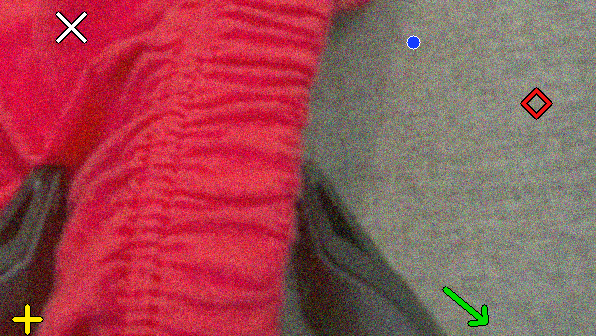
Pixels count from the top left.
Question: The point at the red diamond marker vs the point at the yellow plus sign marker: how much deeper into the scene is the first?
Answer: about 27 mm

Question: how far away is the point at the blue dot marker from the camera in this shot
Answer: about 111 mm

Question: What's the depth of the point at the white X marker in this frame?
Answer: about 106 mm

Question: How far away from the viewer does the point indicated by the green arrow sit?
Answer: about 87 mm

